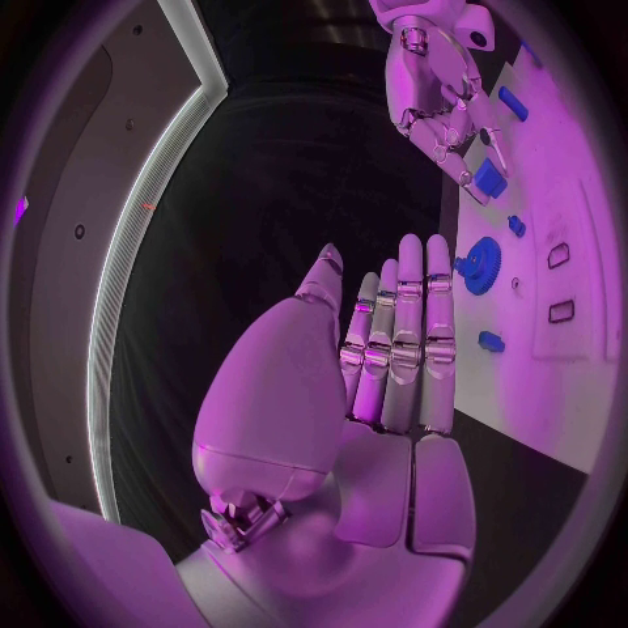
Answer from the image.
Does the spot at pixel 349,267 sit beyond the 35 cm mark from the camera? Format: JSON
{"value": true}
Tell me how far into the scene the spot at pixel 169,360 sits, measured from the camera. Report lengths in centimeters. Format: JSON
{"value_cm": 62}
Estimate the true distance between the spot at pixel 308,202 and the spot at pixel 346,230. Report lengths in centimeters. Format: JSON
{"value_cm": 18}
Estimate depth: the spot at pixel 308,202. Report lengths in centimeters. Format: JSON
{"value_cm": 64}
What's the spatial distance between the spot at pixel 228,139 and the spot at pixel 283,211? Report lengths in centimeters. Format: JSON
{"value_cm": 63}
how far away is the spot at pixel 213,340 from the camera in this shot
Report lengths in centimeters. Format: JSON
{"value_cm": 62}
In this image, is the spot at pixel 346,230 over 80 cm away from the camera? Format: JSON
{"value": false}
